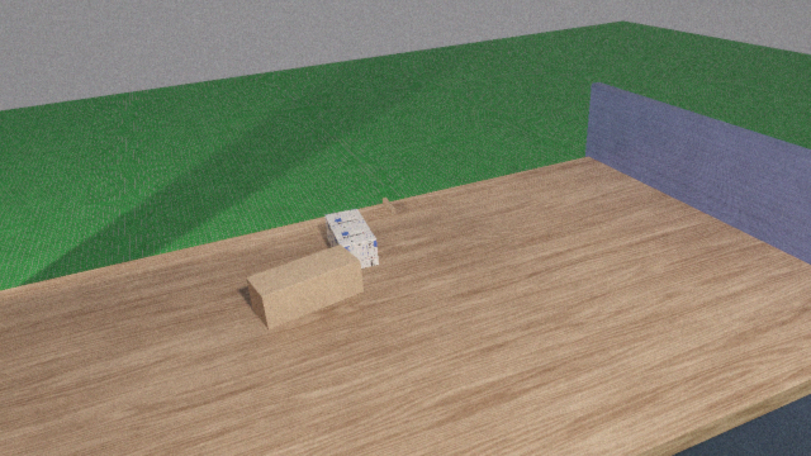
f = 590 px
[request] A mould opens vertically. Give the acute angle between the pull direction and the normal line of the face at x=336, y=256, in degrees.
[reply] 0
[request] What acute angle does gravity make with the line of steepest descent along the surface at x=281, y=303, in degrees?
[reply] 0
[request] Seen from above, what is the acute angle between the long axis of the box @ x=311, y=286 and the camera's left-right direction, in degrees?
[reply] 33
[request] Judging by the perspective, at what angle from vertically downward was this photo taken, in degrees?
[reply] 62
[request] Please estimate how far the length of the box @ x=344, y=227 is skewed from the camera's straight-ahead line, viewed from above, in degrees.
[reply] 17
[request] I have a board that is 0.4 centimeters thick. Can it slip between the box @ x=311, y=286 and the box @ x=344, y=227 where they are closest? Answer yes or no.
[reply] yes
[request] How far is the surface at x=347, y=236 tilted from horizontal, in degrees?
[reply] 0
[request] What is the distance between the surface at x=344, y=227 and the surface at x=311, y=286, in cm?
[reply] 16.9
